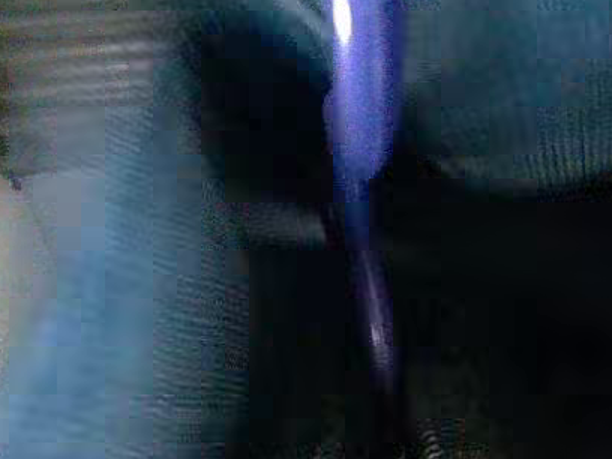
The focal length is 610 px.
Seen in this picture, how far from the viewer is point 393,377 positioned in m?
0.067

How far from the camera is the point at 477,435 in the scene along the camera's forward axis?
6.2cm

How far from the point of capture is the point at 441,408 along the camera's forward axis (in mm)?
64

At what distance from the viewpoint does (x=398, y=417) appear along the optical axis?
6.4 cm

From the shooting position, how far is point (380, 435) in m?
0.062

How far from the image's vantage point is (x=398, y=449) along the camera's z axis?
62mm

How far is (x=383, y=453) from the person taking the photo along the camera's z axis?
0.199 feet
